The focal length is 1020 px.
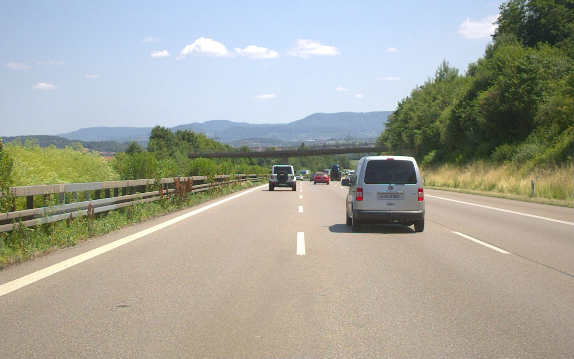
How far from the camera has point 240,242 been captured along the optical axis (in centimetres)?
2065

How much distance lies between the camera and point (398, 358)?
27.0ft

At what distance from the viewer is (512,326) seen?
10.0 m

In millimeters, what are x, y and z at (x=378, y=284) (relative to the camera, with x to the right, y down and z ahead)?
(1213, 1403, 13393)

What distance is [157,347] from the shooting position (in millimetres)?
8639

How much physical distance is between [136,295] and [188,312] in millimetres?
1509

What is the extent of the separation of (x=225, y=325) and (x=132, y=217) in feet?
54.9

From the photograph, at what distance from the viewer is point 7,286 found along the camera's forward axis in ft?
41.9

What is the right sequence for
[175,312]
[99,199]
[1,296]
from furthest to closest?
[99,199] > [1,296] > [175,312]

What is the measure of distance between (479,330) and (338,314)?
1.52 metres

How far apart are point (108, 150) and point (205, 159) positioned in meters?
22.7

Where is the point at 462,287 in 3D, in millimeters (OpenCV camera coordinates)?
(2265, 1419, 13046)

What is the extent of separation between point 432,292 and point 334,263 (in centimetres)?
365

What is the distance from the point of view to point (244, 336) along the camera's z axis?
924cm

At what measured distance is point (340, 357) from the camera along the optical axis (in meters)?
8.23

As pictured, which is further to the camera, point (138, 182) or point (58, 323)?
point (138, 182)

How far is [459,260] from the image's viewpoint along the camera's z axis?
17.0 m

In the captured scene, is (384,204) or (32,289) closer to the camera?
(32,289)

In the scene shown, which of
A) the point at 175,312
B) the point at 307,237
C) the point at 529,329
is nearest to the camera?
the point at 529,329

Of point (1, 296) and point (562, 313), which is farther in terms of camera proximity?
point (1, 296)

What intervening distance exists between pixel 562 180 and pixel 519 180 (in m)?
10.6

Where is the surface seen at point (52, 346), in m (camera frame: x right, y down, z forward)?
(-1.96, 1.42, 8.62)

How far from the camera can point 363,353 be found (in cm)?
842
